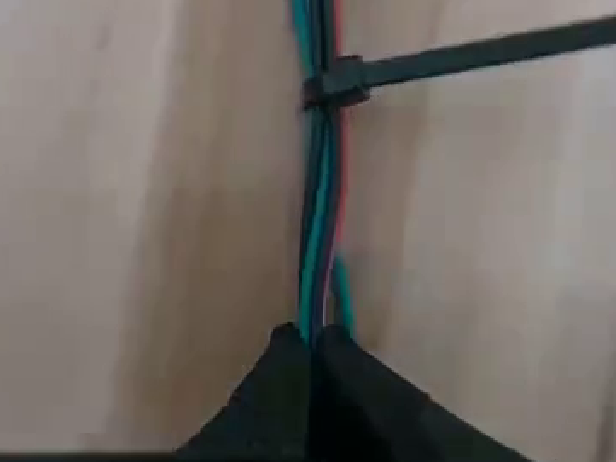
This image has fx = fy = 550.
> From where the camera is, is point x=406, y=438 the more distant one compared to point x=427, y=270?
no
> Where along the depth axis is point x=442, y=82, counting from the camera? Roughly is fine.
around 5 in
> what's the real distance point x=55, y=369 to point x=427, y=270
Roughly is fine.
around 3 in
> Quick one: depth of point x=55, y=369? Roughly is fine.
around 4 in
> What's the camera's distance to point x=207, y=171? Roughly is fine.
around 4 in
